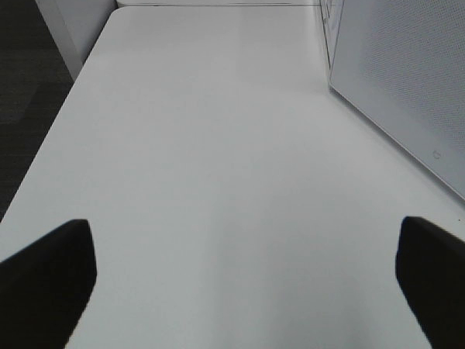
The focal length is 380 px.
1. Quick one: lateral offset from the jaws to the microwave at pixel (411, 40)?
6.4 in to the right.
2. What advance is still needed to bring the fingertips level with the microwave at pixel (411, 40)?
Around 11.0 in.
